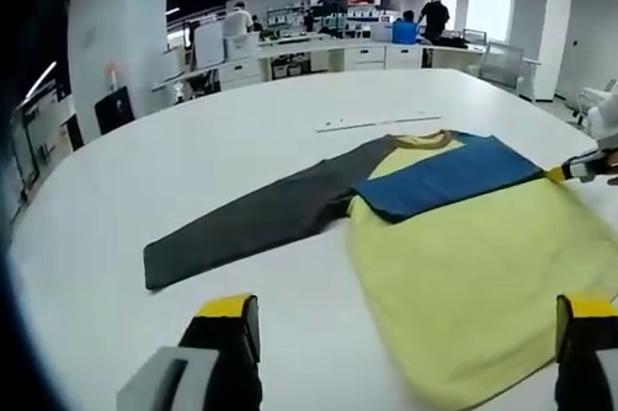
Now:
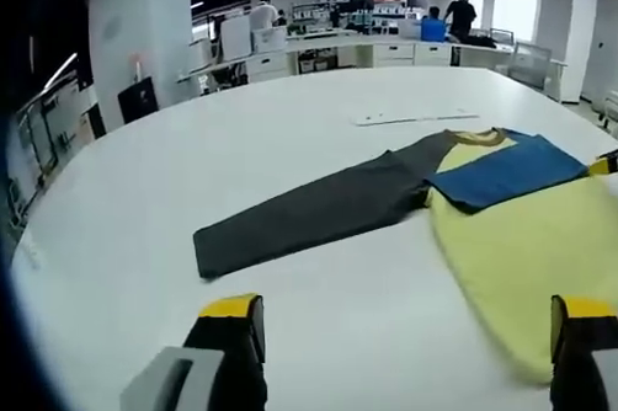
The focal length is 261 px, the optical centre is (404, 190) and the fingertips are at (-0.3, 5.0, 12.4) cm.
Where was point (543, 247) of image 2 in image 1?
[482, 256]
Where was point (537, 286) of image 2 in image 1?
[463, 301]
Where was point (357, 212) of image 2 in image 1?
[282, 222]
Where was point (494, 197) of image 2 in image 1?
[424, 204]
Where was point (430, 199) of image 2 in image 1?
[351, 209]
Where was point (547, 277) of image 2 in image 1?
[478, 290]
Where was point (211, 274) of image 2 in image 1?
[156, 286]
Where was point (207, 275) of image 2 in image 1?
[153, 286]
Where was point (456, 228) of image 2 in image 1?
[373, 238]
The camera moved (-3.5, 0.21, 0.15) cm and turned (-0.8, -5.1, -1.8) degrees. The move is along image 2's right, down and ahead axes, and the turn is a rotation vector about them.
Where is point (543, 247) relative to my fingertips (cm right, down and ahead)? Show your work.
Match in image 1: (482, 256)
Lens distortion: too large to triangulate
Estimated depth: about 27.3 cm
Right of the camera: about 16.5 cm
Down from the camera: about 6.8 cm
From the fingertips = (right, down, depth) - fingertips = (16.5, 6.8, 27.3) - (-0.3, 5.0, 12.4) = (16.8, 1.8, 14.9) cm
Between the fingers? no
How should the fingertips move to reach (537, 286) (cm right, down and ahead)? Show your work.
Match in image 1: (463, 301)
Lens distortion: too large to triangulate
Estimated depth: about 23.1 cm
Right of the camera: about 13.7 cm
Down from the camera: about 9.9 cm
From the fingertips = (right, down, depth) - fingertips = (13.7, 9.9, 23.1) - (-0.3, 5.0, 12.4) = (14.0, 4.9, 10.7) cm
Between the fingers? no
